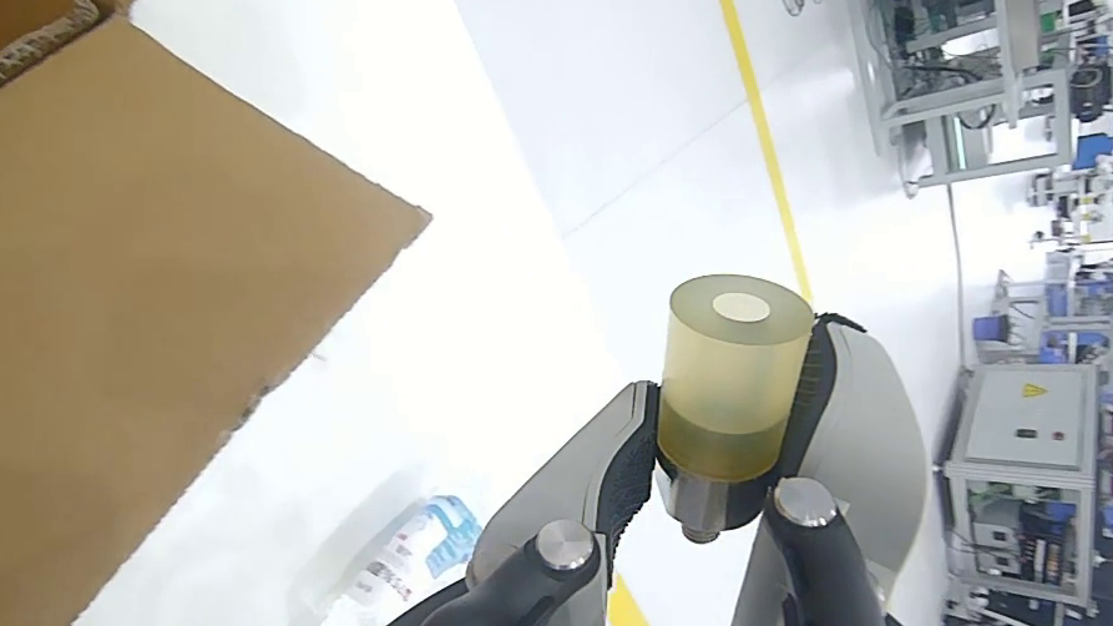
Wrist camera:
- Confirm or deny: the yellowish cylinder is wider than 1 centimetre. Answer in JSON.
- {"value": true}
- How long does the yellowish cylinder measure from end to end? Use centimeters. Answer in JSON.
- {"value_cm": 3.7}
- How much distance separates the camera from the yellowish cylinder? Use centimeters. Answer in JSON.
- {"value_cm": 10.0}
